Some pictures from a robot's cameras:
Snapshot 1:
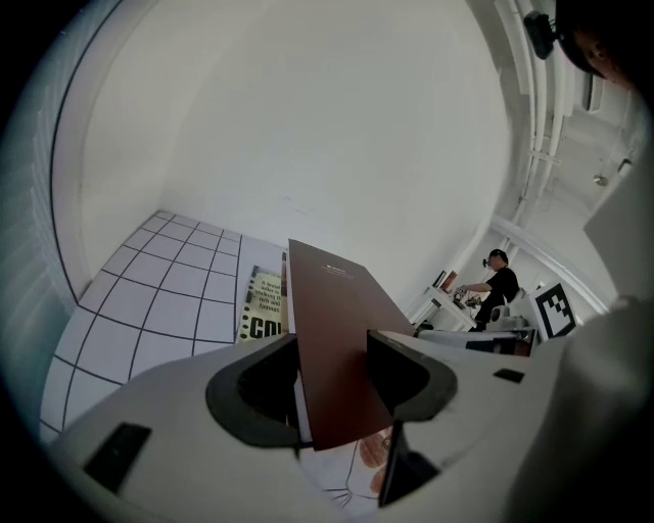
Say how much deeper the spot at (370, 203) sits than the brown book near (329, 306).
417 mm.
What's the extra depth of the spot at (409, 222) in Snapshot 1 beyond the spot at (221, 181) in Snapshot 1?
375 mm.
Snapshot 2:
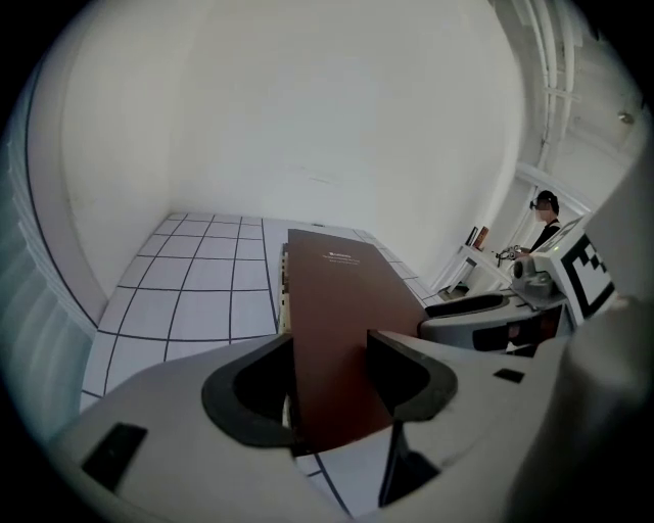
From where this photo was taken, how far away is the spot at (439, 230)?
789 mm.
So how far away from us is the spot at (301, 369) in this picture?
75 mm.
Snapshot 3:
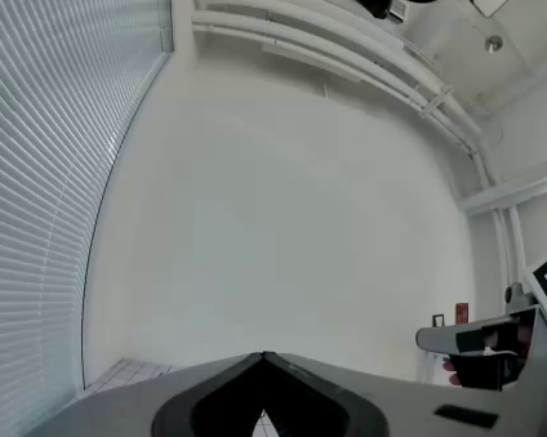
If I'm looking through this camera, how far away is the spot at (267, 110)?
1272 mm.
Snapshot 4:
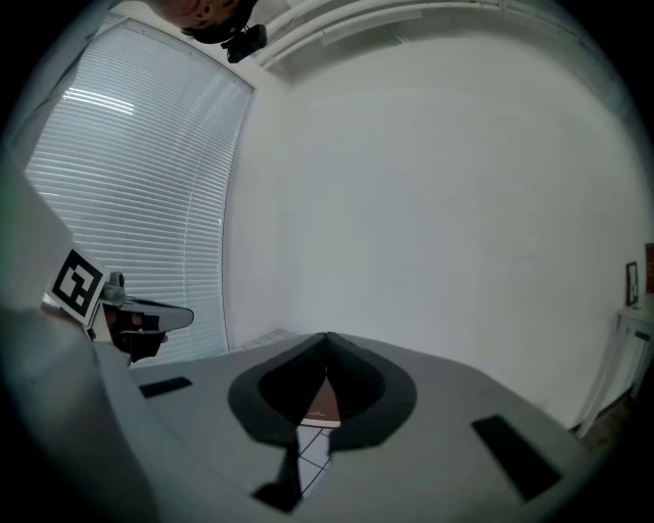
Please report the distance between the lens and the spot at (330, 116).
691 mm.
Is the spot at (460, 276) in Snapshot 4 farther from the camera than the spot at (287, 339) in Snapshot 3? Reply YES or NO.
NO.
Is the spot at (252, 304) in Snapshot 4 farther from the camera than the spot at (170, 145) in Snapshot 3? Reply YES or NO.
NO.
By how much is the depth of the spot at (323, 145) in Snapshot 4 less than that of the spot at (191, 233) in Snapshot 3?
160 mm.
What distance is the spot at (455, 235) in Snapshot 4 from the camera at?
426 mm.
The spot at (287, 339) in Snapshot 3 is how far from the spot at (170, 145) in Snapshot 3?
1187 mm.
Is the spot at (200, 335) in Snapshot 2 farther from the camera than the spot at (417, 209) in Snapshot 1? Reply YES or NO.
NO.
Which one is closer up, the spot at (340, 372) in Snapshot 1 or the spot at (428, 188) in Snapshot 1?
The spot at (340, 372) in Snapshot 1.
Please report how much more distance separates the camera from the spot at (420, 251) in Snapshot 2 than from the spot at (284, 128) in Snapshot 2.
547 mm.
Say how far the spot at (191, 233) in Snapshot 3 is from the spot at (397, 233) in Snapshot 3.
1262 mm.
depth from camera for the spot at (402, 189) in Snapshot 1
553 mm.
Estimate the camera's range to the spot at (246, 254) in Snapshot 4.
696 mm.
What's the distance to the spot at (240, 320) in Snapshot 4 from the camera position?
626 mm.
